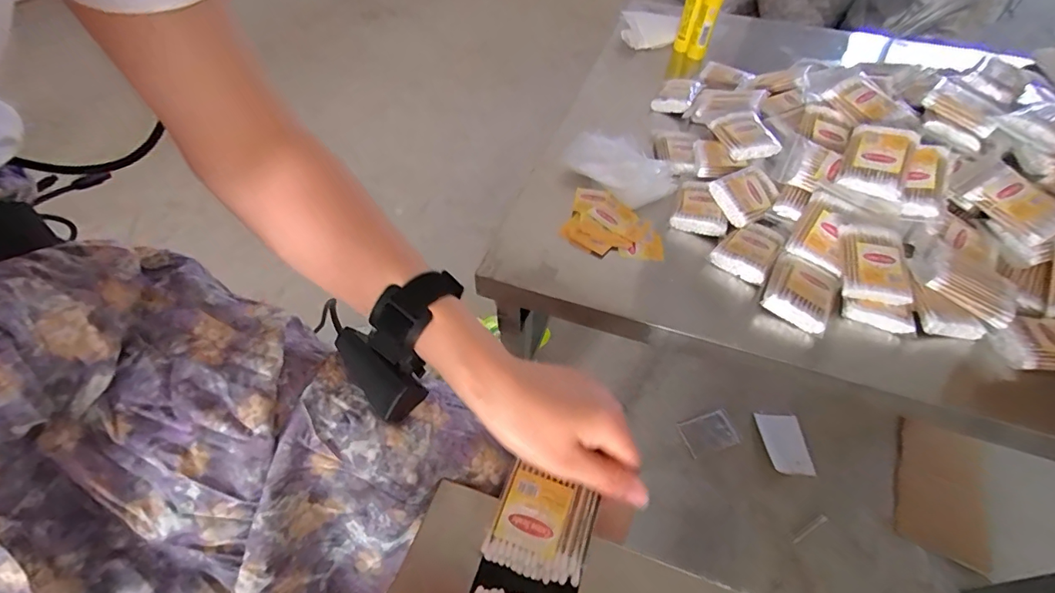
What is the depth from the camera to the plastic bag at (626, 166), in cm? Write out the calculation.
Edge pixels: (576, 137), (667, 195)
True size across the line of sight ≈ 12.7 cm
Size in pixels = √((667 - 576)² + (195 - 137)²) = 108 px
Focal length ≈ 470 px
Distance = focal length × true size / size in pixels = 470 × 12.7 / 108 = 55.3 cm
